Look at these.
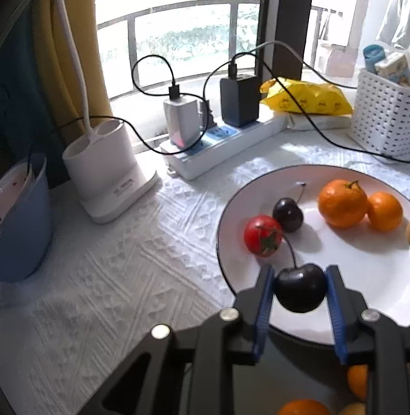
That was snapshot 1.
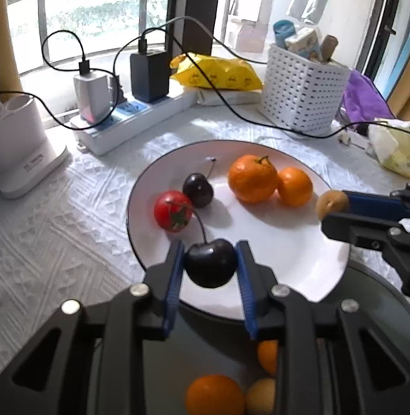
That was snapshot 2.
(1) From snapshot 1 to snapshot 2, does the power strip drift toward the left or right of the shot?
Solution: Left
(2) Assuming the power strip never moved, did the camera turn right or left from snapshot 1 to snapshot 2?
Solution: Right
